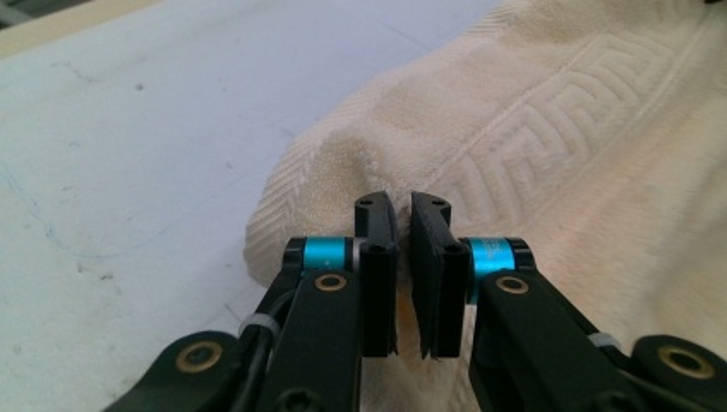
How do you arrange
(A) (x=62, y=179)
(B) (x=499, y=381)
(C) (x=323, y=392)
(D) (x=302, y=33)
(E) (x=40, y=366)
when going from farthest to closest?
(D) (x=302, y=33), (A) (x=62, y=179), (E) (x=40, y=366), (B) (x=499, y=381), (C) (x=323, y=392)

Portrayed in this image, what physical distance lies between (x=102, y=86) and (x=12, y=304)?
0.15m

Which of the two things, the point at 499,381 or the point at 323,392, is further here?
the point at 499,381

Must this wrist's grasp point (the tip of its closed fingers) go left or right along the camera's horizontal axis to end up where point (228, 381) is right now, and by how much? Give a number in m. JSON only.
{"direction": "left", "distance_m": 0.029}

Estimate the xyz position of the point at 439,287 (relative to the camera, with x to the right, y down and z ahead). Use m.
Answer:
(0.017, 0.018, 0.081)

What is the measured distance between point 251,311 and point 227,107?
0.468 ft

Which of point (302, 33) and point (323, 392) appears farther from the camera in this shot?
point (302, 33)

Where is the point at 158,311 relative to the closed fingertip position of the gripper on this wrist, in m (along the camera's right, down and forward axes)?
(-0.103, 0.040, 0.054)

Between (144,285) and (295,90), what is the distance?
15.7cm

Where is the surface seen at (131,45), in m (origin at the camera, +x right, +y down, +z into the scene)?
(-0.177, -0.122, 0.280)

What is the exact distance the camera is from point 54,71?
258 mm

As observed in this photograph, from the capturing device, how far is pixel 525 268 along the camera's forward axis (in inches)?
3.20

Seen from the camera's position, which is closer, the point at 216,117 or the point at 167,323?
the point at 167,323

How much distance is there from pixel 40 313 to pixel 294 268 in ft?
0.51

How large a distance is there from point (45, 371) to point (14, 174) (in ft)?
0.39

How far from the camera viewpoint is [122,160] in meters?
0.22

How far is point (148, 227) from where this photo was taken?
19.2 cm

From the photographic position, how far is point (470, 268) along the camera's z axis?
82 mm

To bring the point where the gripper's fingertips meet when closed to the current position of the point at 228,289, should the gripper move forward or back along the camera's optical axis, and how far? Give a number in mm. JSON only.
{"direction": "forward", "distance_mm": 62}

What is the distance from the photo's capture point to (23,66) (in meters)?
0.26

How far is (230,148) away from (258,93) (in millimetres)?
53

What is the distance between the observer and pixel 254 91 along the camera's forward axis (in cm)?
25.8

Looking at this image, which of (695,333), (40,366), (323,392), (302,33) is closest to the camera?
(323,392)

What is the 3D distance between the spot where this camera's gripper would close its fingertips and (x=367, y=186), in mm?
23

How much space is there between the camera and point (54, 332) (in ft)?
0.53

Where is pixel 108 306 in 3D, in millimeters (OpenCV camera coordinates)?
(-116, 45, 168)

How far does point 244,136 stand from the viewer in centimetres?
23.3
